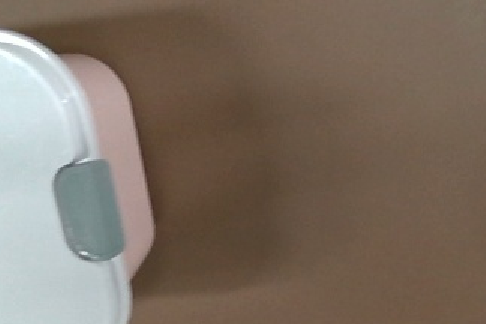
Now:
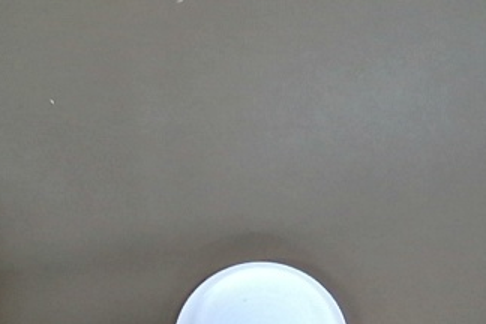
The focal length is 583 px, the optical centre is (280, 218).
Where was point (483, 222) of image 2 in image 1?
out of view
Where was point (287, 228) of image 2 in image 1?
out of view
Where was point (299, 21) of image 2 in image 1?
out of view
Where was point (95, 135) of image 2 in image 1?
out of view
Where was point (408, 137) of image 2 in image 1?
out of view
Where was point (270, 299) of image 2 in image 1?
out of view
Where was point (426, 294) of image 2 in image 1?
out of view
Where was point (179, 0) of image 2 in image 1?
out of view
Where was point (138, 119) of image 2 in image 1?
out of view
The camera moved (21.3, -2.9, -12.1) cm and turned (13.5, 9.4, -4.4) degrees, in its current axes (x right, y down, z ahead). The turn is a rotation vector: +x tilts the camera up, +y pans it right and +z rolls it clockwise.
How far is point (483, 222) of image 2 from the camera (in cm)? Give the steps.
Match in image 1: out of view, so can't triangulate
Depth: about 61.1 cm
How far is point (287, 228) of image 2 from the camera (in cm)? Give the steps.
Match in image 1: out of view, so can't triangulate
Depth: about 61.2 cm
